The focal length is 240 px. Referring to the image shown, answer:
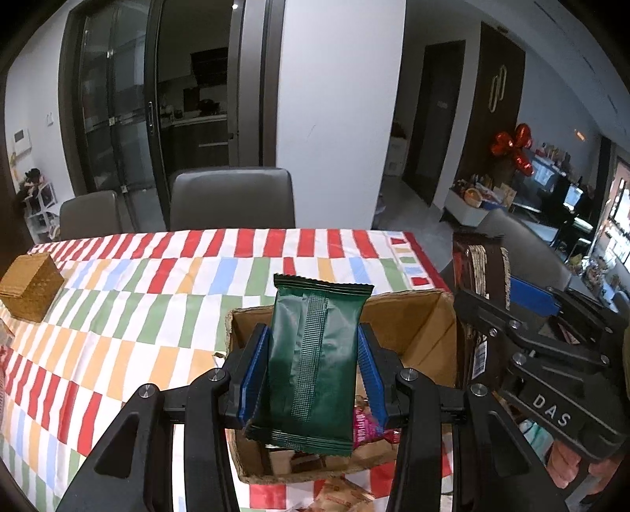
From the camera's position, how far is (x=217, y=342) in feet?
1.11

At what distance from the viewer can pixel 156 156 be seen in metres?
1.14

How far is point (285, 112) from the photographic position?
1.01m

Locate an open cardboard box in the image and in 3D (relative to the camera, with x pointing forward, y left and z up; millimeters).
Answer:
(413, 331), at (287, -131, -82)

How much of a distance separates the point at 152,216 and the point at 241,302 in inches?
61.32

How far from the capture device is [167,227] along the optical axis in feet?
4.87

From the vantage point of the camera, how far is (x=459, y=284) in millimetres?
131

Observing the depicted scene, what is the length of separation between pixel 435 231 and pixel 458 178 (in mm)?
619

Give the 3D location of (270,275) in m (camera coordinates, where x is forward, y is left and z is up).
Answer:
(0.460, 0.079, -0.015)

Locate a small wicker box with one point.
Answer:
(28, 284)

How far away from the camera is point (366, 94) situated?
96.3 cm

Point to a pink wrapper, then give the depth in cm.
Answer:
[363,424], 23.1 cm

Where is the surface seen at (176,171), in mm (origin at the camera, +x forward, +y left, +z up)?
(2901, 1946, 1389)

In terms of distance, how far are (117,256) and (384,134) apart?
1.29 metres

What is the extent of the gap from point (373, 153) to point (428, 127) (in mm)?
2088

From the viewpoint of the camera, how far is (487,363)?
0.12 metres

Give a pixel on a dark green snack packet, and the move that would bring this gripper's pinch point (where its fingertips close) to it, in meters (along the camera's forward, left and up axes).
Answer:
(315,365), offset (-0.027, -0.002, -0.009)

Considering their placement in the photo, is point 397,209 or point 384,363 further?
point 397,209

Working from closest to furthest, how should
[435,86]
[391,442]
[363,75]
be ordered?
[391,442] < [363,75] < [435,86]

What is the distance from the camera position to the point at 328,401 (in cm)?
9.5

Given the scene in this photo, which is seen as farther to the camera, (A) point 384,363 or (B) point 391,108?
(B) point 391,108
